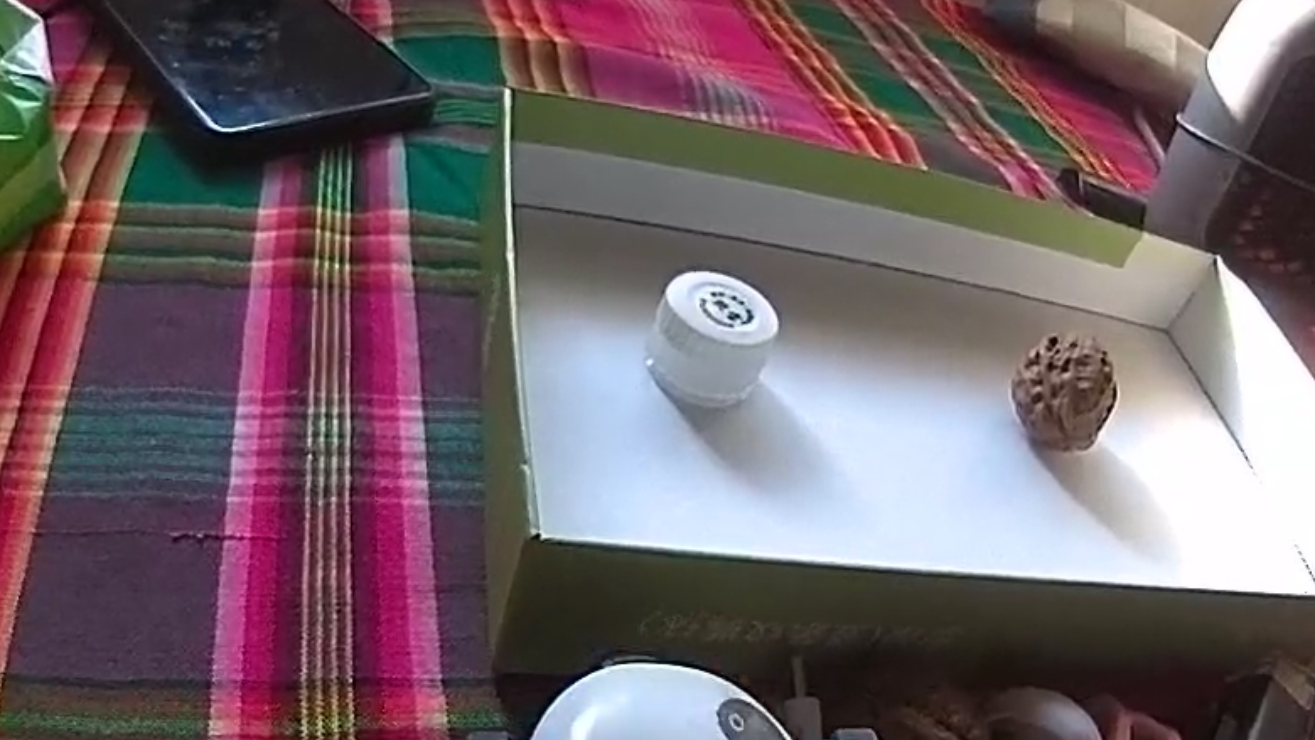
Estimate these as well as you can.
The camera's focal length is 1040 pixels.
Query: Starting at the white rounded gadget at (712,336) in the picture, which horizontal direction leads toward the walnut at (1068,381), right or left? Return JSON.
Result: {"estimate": "right"}
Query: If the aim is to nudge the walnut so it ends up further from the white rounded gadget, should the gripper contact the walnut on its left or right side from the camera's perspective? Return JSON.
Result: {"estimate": "left"}
